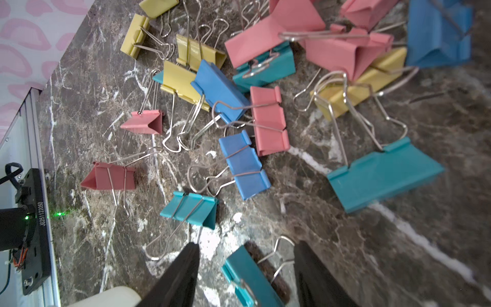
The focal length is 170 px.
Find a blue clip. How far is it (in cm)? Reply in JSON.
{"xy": [437, 44], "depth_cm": 9.5}
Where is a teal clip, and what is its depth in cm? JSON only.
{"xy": [197, 206], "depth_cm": 15.5}
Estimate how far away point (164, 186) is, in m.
0.193
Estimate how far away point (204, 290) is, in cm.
15.5
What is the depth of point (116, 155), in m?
0.240
